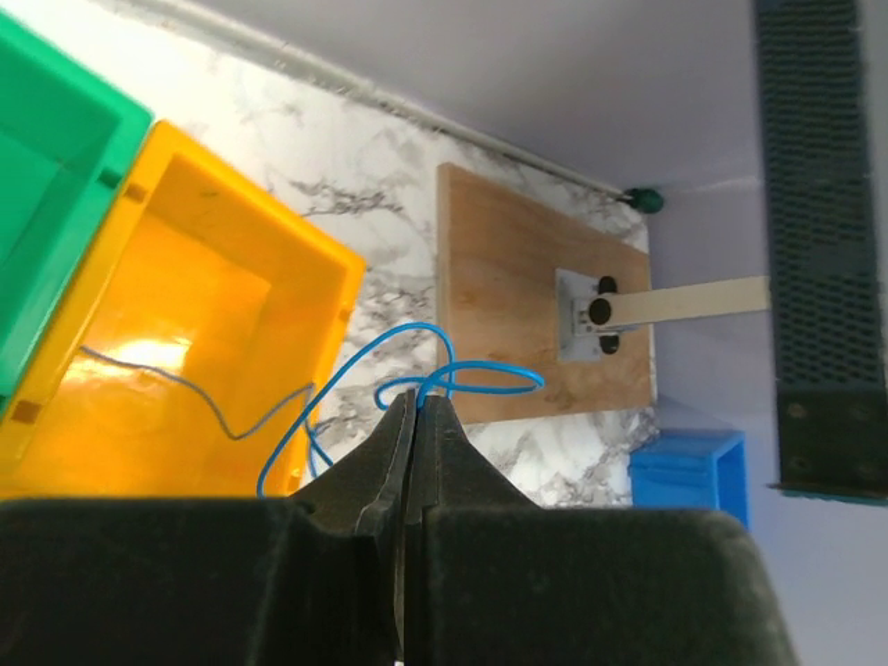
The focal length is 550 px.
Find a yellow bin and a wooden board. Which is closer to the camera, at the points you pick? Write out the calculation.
Yellow bin: pixel (204, 283), depth ≈ 30.3 cm
Wooden board: pixel (504, 243), depth ≈ 51.1 cm
Comparison: 30.3 < 51.1
Closer to the camera: yellow bin
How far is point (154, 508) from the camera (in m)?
0.033
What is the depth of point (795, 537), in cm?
73.9
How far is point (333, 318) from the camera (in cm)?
28.0
